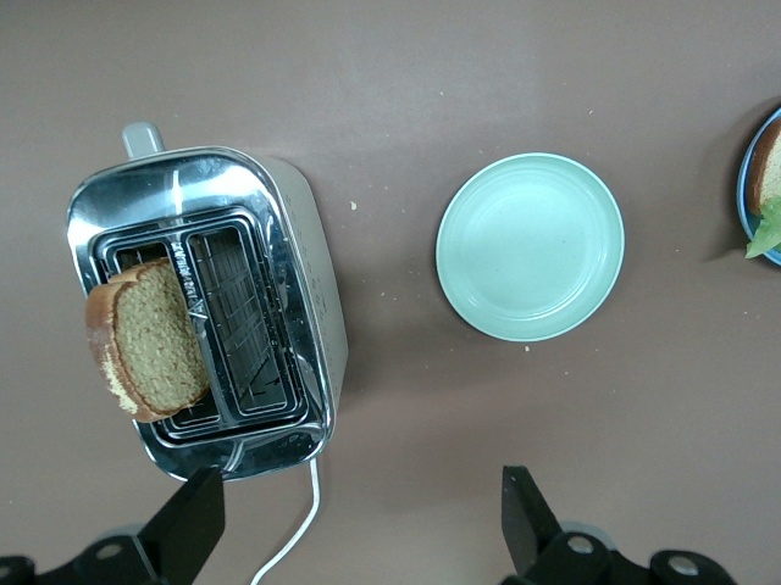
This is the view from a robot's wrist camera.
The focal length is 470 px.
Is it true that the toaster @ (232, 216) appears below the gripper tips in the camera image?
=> No.
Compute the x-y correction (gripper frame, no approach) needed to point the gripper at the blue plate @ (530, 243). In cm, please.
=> Right 15.7 centimeters; up 9.1 centimeters.
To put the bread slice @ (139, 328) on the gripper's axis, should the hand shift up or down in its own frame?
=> Up.
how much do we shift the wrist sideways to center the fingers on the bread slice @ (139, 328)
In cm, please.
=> Left 15.7 centimeters.
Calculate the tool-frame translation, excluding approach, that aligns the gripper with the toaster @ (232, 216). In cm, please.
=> Left 9.9 centimeters; up 10.3 centimeters.
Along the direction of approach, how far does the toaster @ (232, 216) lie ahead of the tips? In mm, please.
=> Around 164 millimeters.
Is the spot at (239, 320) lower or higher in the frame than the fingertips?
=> Higher.
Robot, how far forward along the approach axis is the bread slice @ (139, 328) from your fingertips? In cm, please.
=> Around 14.8 centimeters.
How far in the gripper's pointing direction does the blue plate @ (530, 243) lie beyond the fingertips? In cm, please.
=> Around 35.6 centimeters.
